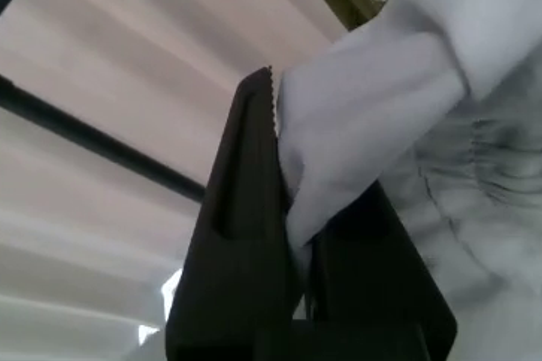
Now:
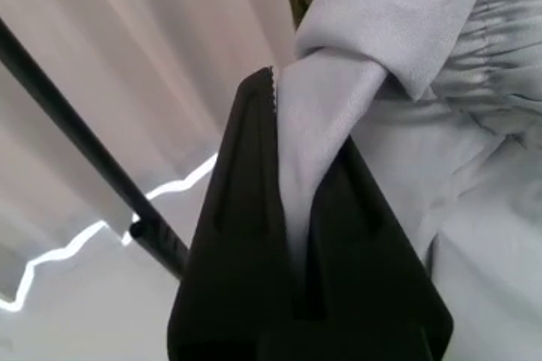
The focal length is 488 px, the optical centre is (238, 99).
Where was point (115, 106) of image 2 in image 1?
[179, 117]
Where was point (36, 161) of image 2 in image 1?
[131, 191]
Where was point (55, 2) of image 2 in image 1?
[90, 48]
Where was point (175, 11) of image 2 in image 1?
[197, 11]
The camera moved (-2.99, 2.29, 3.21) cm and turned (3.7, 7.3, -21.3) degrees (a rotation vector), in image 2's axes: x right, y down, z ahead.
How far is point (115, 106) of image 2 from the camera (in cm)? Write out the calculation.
Same point in image 1: (179, 117)
Lens distortion: small
With the camera's turn undone = (179, 117) rotated by (-3.7, -7.3, 21.3) degrees = (107, 114)
Disparity in x = 107 - 115 = -8 px, too small to triangulate
Estimated depth ≈ 131.4 cm
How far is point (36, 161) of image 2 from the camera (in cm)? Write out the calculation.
Same point in image 1: (131, 191)
Lens distortion: small
With the camera's turn undone = (131, 191) rotated by (-3.7, -7.3, 21.3) degrees = (29, 168)
Disparity in x = 29 - 36 = -7 px, too small to triangulate
Estimated depth ≈ 125.6 cm
